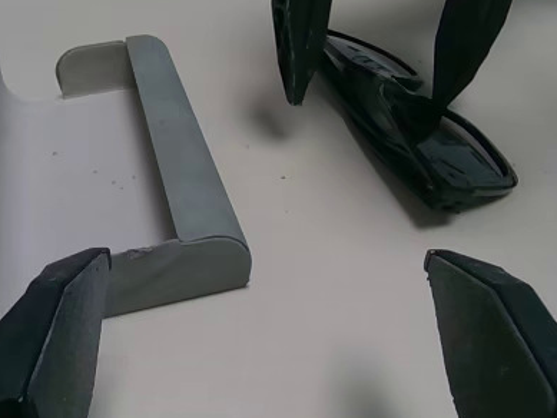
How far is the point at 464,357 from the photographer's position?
0.357 ft

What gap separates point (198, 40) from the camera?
349 millimetres

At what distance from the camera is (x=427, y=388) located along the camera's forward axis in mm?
161

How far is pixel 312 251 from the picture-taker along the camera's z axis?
0.670 feet

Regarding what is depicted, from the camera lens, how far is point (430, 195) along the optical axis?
0.215 m

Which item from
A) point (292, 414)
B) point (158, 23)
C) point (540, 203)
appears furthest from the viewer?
point (158, 23)

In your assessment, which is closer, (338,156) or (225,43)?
(338,156)

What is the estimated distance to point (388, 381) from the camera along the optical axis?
162mm

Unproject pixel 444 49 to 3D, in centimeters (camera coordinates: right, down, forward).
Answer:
(7.2, -7.0, 25.8)

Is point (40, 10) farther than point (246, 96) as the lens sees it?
Yes

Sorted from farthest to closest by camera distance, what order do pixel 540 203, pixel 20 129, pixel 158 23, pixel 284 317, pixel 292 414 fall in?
1. pixel 158 23
2. pixel 20 129
3. pixel 540 203
4. pixel 284 317
5. pixel 292 414

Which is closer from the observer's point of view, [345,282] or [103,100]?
[345,282]

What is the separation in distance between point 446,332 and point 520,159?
15.4 cm

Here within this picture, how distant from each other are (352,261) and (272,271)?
0.028m

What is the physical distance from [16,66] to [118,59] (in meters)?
0.078

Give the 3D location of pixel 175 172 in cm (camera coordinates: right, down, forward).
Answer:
(-3.8, -1.3, 20.3)

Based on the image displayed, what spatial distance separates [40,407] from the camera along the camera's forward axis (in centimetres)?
7.8

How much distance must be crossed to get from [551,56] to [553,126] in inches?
2.99

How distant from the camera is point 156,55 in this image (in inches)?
10.99

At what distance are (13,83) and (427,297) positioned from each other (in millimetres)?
252

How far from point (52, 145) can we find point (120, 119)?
3.6 centimetres

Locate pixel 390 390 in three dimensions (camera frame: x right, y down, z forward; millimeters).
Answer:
(31, 51, 160)

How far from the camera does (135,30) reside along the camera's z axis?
0.364 meters
